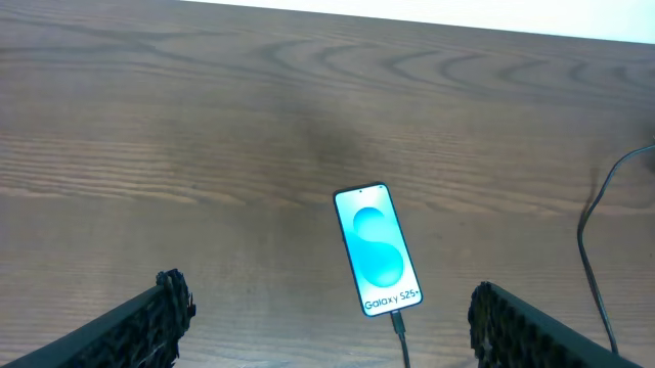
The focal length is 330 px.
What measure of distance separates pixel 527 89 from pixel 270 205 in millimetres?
469

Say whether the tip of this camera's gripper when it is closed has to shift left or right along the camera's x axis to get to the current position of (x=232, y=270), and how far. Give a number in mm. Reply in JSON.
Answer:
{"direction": "left", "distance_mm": 115}

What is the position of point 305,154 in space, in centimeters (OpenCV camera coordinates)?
(-3.4, -4.1, 46.6)

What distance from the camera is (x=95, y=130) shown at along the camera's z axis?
17.64 inches

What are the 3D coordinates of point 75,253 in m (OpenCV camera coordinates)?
(-0.299, 0.081, 0.386)

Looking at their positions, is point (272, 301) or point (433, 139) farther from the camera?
point (433, 139)

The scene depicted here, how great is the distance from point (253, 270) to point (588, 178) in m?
0.509

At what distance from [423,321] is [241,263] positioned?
230mm

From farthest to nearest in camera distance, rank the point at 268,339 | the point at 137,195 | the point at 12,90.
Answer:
1. the point at 12,90
2. the point at 137,195
3. the point at 268,339

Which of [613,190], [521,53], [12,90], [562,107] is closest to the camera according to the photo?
[12,90]

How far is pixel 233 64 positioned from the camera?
0.514m

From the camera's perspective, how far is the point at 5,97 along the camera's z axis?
0.453 metres

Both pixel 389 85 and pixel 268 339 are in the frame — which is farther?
pixel 389 85

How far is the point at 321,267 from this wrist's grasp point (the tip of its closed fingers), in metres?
0.322

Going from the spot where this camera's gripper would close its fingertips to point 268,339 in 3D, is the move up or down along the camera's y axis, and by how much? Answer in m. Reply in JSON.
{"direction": "down", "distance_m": 0.142}

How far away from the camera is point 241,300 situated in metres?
0.385

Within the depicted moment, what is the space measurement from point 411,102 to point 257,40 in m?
0.269

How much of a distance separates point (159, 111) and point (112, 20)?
0.198 meters

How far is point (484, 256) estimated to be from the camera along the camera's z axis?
0.436m

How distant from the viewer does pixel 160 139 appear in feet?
1.485

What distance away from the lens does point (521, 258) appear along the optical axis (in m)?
0.440

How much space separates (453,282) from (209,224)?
1.039 feet

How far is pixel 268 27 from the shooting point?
551 millimetres

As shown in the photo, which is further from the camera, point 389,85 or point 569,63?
point 569,63

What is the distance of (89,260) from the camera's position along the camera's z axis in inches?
15.13

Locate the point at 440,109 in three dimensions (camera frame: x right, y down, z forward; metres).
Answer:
(0.173, -0.116, 0.520)

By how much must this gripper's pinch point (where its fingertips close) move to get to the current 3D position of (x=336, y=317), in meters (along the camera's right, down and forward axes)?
(0.008, 0.123, 0.294)
